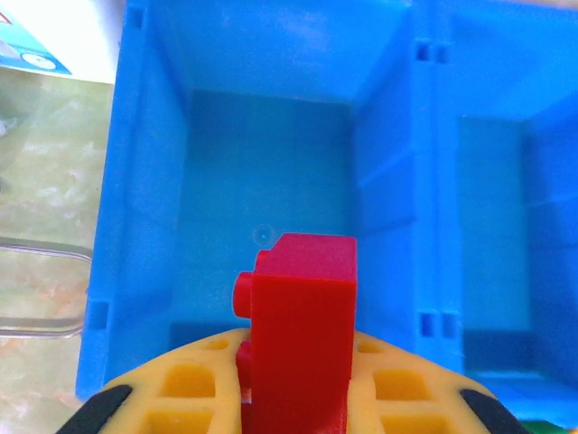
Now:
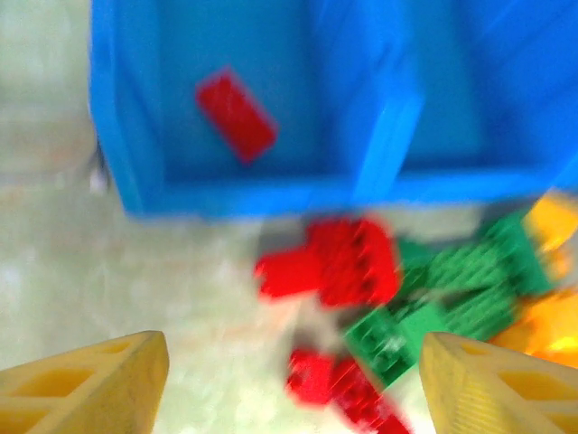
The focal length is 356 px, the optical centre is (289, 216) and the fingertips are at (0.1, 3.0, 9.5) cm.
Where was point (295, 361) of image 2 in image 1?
out of view
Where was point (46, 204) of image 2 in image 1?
[45, 354]
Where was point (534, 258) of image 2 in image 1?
out of view
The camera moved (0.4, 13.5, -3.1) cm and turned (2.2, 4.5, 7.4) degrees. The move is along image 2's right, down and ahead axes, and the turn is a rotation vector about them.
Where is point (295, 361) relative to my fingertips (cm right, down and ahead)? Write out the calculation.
Same point in image 1: out of view, so can't triangulate
Estimated depth ≈ 23.8 cm
Right of the camera = (x − centre x) × depth / focal length = (295 − 289) × 23.8 / 356 = 0.4 cm
Down from the camera = (y − centre y) × depth / focal length = (361 − 216) × 23.8 / 356 = 9.7 cm
Offset = (right, down, depth) − fingertips = (0.4, 9.7, 23.8) − (0.1, 3.0, 9.5) = (0.3, 6.7, 14.3) cm
Between the fingers? no
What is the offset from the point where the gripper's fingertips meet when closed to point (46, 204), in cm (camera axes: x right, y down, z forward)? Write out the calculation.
Same point in image 1: (45, 354)
Lens distortion: small
Without the rotation = (45, 354) rotated by (-2.2, -4.5, -7.4) degrees = (19, 413)
Parallax in y = 413 − 204 = 209 px
Pixels from centre = 413 − 216 = 197 px
Depth = (focal length × move down − pixels from centre × move ahead) / parallax = (356 × 13.5 − 197 × (-3.1)) / 209 = (4806 − (-610.7)) / 209 = 5416.7 / 209 = 25.9 cm
Right of the camera ≈ -17.9 cm
Down from the camera ≈ -0.9 cm
Offset = (right, down, depth) − fingertips = (-17.9, -0.9, 25.9) − (0.1, 3.0, 9.5) = (-18.0, -3.9, 16.4) cm
Between the fingers? no
